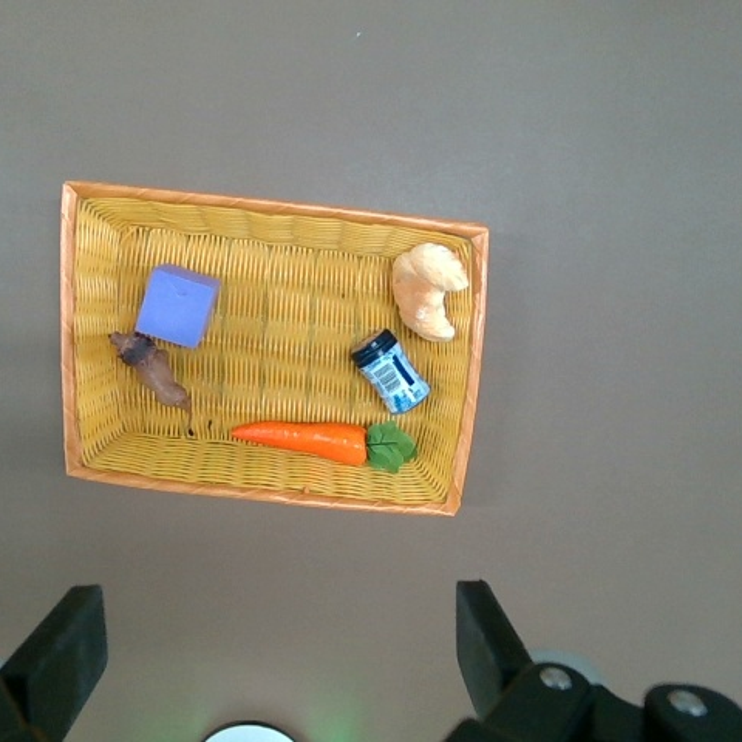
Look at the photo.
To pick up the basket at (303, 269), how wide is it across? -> 39.5 centimeters
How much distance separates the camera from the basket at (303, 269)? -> 61.2 centimeters
